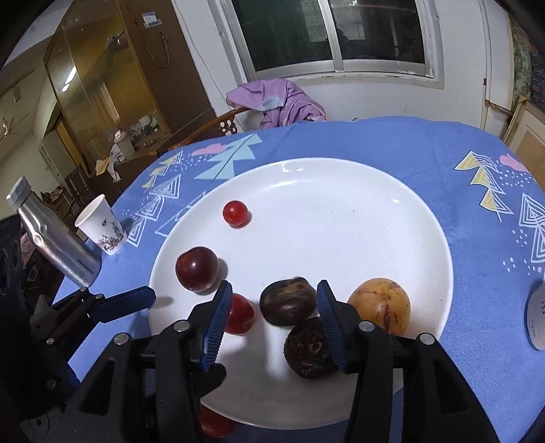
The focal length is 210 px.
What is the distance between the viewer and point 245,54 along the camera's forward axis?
1.027m

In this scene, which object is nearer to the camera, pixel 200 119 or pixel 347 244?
pixel 347 244

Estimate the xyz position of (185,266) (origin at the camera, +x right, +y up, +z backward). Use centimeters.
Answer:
(-7.3, -3.7, -16.7)

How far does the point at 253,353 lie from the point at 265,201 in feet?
0.531

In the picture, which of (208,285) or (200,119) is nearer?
(208,285)

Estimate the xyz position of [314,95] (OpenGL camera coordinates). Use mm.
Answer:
(225, 695, -1016)

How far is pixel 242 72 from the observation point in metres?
1.089

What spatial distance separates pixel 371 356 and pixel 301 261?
12.9 cm

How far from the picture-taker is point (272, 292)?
140mm

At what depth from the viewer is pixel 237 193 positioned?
25.0cm

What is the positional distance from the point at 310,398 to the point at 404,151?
32.1 centimetres

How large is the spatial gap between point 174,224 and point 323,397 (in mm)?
277

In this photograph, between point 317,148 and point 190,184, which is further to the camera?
point 190,184

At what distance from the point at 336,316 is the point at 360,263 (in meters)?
0.094

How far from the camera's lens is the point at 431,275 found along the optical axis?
0.121 metres

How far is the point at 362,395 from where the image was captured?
0.041 meters

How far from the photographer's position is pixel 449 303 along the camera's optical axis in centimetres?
9.2

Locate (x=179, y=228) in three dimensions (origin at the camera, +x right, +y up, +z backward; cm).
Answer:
(-10.1, -0.7, -21.7)

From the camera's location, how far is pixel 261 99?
860mm

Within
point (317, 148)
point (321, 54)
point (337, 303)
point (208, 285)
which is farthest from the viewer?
point (321, 54)

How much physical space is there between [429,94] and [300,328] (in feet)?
4.174

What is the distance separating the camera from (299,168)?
0.245 metres

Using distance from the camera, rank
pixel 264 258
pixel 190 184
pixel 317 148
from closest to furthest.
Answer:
pixel 264 258 → pixel 317 148 → pixel 190 184
